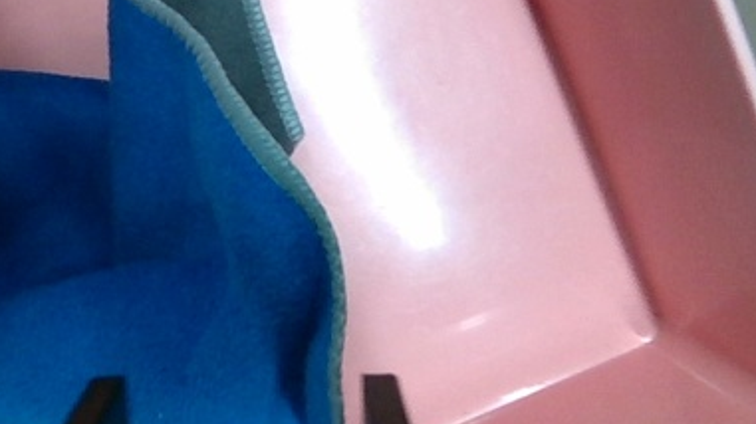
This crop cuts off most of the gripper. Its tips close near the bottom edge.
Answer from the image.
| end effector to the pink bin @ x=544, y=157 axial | 0.132 meters |
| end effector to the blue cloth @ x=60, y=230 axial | 0.106 meters |
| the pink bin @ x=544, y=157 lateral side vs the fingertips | right |
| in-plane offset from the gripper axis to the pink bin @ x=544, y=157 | right by 0.107 meters, then up by 0.034 meters |
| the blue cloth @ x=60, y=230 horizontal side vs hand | left |
